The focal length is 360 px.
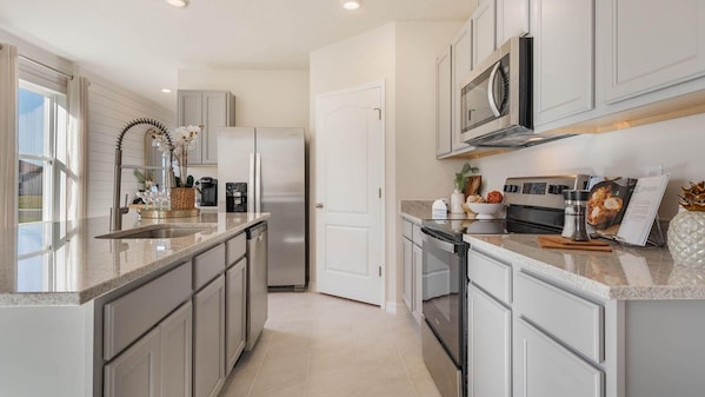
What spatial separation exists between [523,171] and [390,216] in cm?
123

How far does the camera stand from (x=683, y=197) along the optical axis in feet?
3.47

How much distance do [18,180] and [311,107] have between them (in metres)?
3.12

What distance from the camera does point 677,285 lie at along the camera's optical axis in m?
0.81

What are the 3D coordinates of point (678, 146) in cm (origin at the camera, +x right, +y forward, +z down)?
(118, 133, -19)

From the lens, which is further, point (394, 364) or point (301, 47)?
point (301, 47)

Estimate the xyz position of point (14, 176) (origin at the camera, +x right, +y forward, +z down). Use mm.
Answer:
(-3260, 3474, -216)

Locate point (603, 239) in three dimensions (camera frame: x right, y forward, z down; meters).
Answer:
(0.99, 1.44, 0.16)

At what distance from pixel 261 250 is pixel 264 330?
0.69 metres

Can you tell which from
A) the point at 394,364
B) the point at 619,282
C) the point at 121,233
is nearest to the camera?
the point at 619,282

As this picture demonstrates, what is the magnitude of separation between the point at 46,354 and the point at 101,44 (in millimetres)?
4108

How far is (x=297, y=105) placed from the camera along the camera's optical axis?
462 cm

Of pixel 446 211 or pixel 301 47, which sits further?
pixel 301 47

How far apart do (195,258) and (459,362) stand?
4.08 feet

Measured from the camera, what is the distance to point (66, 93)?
14.3 ft

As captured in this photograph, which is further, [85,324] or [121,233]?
[121,233]

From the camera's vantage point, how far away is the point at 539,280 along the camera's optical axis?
3.64ft

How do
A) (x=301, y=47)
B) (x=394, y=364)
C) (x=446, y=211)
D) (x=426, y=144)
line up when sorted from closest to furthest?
(x=394, y=364)
(x=446, y=211)
(x=426, y=144)
(x=301, y=47)

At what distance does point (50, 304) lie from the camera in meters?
0.71

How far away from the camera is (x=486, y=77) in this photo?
207cm

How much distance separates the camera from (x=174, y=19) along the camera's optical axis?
3290 millimetres

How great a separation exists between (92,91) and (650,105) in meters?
5.96

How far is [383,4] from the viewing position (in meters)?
3.01
